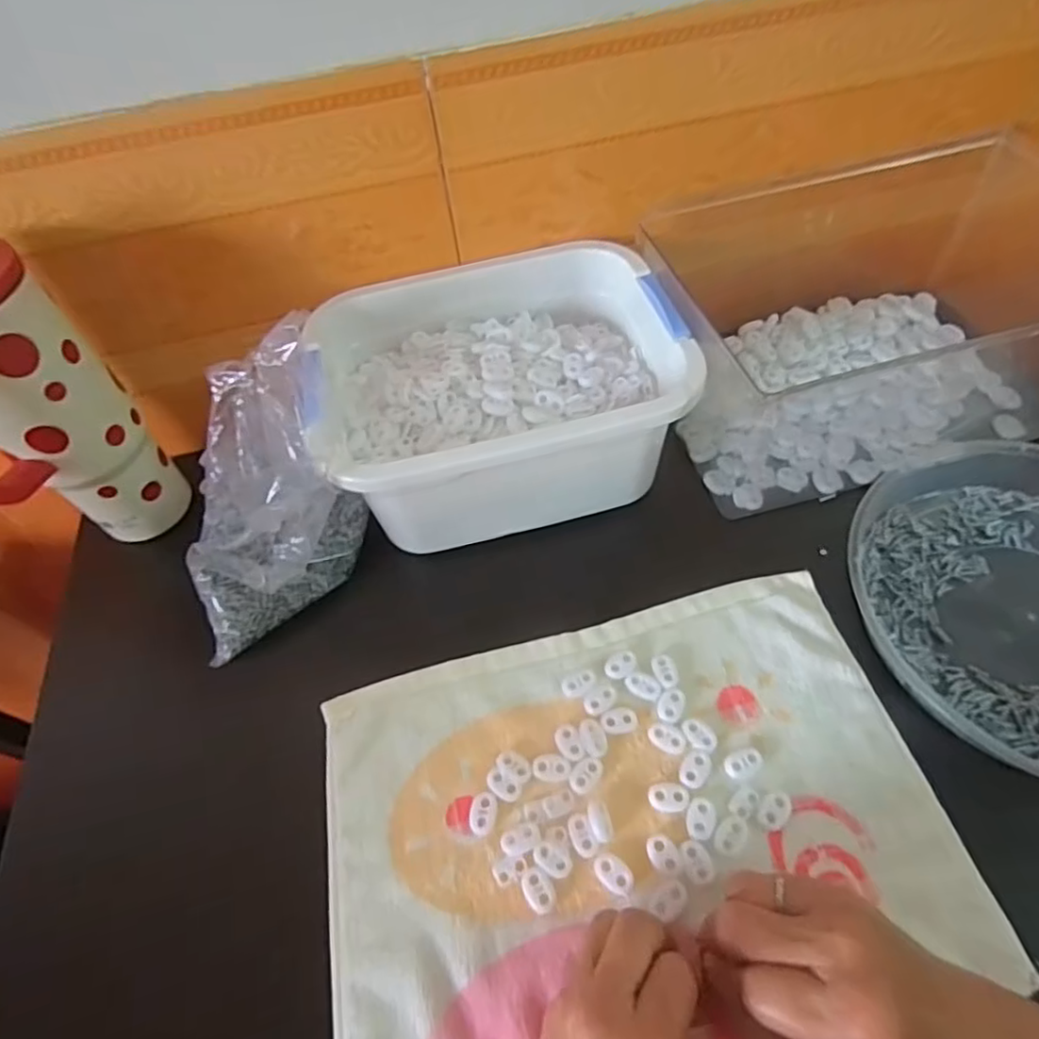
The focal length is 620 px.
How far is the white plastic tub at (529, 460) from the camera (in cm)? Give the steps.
Edges: (309, 445), (705, 357)
Actual size ≈ 30.1 cm
Size in pixels = √((705 - 309)² + (445 - 357)²) = 406 px
Distance = focal length × actual size / size in pixels = 620 × 30.1 / 406 = 46.0 cm
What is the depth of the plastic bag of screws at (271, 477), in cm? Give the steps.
Edges: (301, 312), (213, 666)
Actual size ≈ 24.1 cm
Size in pixels = √((301 - 213)² + (666 - 312)²) = 365 px
Distance = focal length × actual size / size in pixels = 620 × 24.1 / 365 = 40.9 cm
